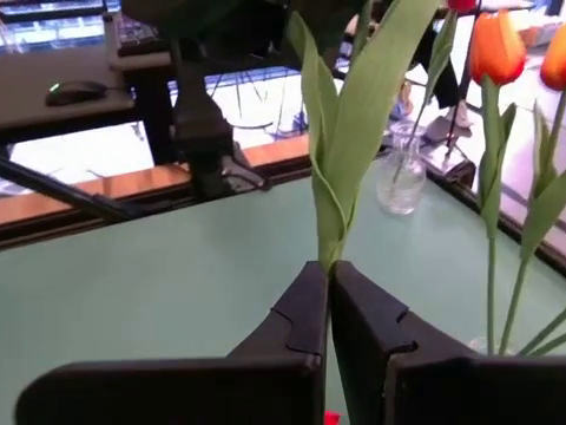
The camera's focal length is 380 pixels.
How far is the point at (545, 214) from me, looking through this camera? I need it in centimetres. around 25 centimetres
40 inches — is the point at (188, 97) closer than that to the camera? yep
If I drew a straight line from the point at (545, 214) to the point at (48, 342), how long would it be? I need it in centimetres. around 48 centimetres
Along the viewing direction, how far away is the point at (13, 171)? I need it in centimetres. around 49 centimetres
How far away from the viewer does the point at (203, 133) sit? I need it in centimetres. around 54 centimetres
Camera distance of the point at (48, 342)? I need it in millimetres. around 425 millimetres
